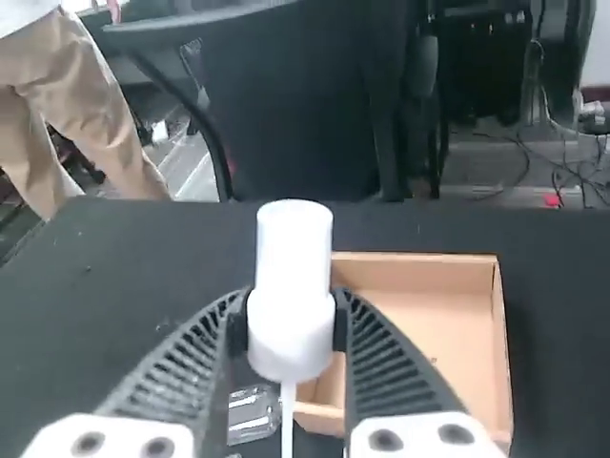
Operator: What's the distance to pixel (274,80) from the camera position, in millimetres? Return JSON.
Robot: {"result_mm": 679}
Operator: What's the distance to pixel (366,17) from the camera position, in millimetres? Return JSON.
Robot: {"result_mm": 590}
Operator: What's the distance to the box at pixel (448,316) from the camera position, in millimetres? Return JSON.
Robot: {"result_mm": 391}
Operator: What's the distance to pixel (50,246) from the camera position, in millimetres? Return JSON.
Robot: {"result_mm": 620}
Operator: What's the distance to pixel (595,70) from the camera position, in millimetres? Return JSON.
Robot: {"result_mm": 1304}
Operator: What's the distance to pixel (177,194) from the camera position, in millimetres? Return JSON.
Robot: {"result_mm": 1724}
